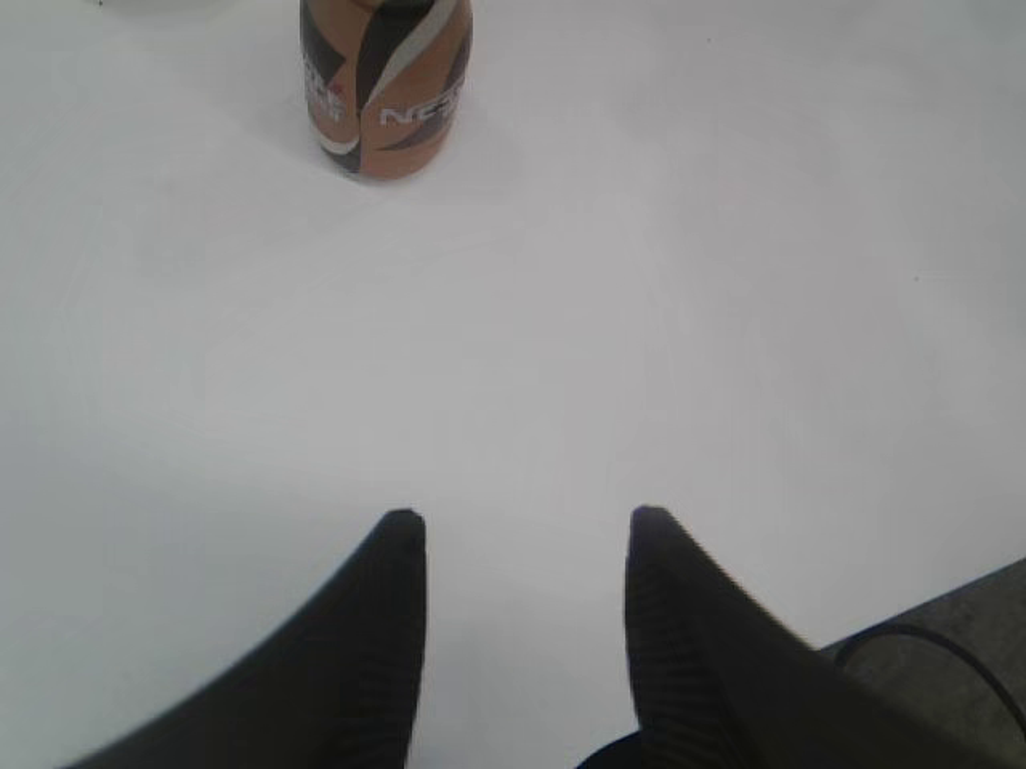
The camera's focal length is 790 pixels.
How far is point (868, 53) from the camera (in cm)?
39.4
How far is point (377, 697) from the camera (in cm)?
8.5
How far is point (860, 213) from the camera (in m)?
0.378
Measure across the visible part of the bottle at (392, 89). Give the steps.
Real span ~ 5.3 cm
Opposite edges: (306, 89), (459, 89)
Span in the image = 459 - 306 = 153 px
